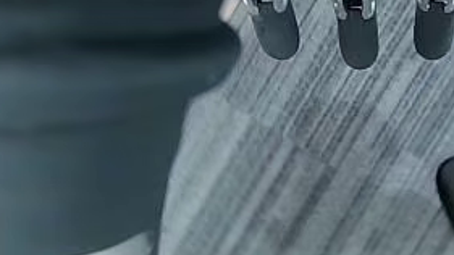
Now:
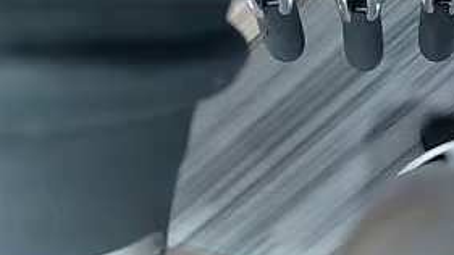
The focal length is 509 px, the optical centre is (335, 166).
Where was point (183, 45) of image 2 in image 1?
on the gripper
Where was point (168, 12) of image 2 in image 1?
on the gripper
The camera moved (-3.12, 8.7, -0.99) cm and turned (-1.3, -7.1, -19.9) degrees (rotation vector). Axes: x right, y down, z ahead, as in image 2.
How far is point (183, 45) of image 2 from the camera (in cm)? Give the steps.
In image 1: it moves with the camera, so can't triangulate
Depth ≈ 6.2 cm
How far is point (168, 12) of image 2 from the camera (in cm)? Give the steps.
In image 1: it moves with the camera, so can't triangulate
Depth ≈ 6.0 cm
